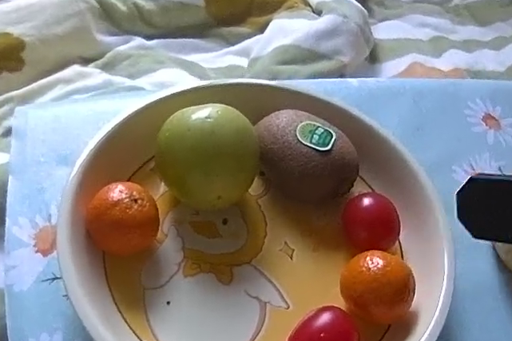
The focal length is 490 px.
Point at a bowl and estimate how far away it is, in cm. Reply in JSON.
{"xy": [250, 268], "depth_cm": 25.3}
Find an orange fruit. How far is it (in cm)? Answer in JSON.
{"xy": [379, 286], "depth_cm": 21.3}
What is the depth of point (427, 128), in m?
0.33
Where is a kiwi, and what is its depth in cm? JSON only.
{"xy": [307, 156], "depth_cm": 25.2}
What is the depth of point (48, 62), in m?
0.61
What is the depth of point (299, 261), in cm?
25.7
